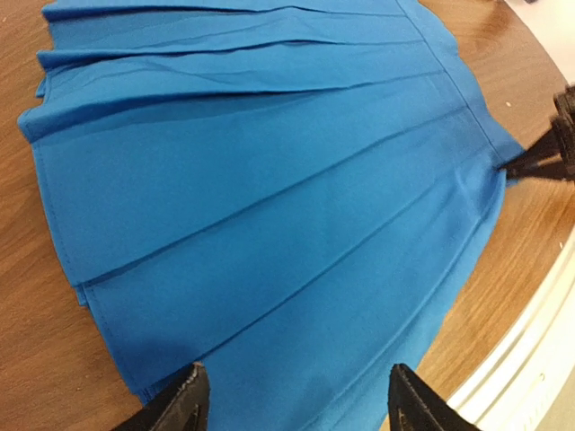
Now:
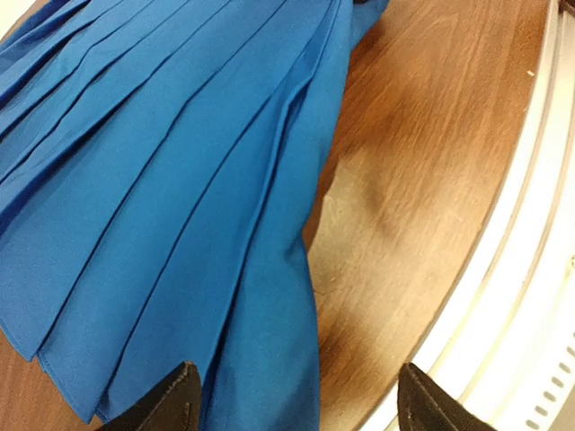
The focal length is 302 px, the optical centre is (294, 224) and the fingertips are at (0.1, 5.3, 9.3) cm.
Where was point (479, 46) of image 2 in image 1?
[538, 220]
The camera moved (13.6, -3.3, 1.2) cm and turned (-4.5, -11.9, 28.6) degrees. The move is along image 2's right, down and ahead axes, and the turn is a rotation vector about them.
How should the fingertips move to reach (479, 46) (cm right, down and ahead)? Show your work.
Match in image 1: (538, 220)
Lens distortion: too large to triangulate
Estimated depth ≈ 18.7 cm
Right of the camera ≈ 15.2 cm
Down from the camera ≈ -14.7 cm
Offset = (right, down, depth) − fingertips = (15.2, -14.7, 18.7) − (0.1, 5.3, 9.3) = (15.1, -20.0, 9.4) cm
Would closing now pinch that exact spot? no
